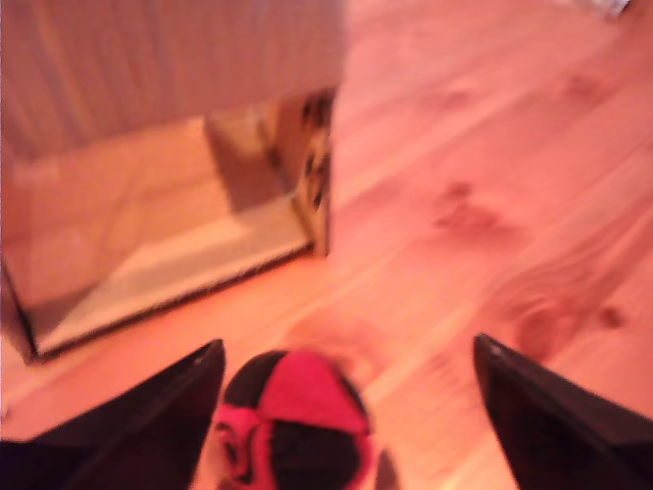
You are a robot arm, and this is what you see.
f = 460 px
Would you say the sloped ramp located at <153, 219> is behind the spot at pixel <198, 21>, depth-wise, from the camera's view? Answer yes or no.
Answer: yes
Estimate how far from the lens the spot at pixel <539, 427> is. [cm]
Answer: 9.3
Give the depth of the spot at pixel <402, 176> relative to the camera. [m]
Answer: 0.266
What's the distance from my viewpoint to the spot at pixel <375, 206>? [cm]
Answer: 25.1
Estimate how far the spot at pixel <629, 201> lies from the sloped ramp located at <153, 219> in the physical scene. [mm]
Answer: 256
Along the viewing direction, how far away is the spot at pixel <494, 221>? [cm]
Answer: 24.7
